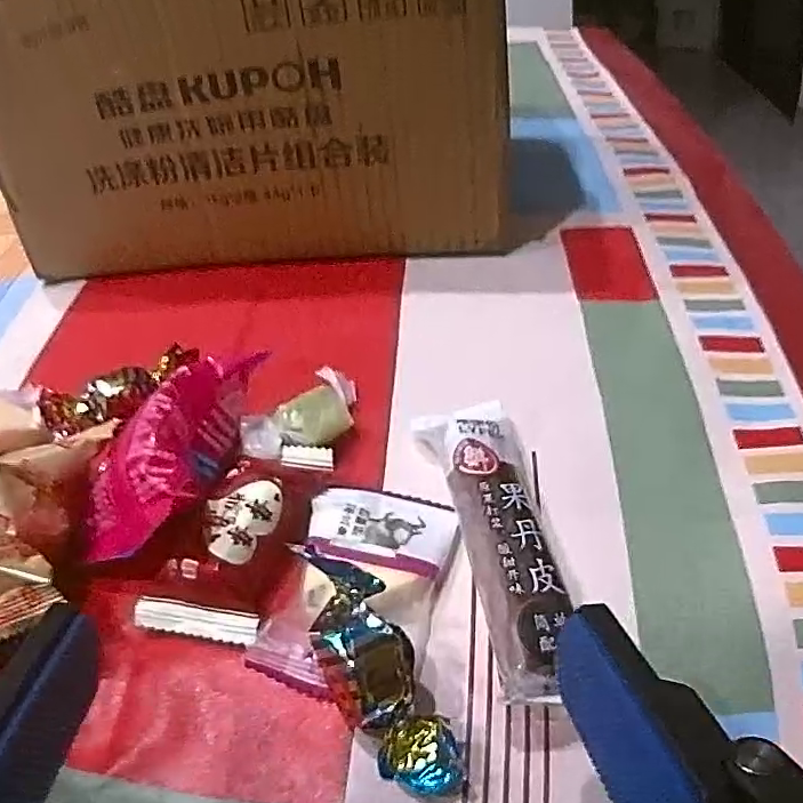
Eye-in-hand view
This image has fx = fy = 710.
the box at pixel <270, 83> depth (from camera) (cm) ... 25.1
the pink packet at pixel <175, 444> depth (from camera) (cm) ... 18.9
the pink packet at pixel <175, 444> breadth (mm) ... 29
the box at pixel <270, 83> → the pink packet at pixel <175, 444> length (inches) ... 5.9
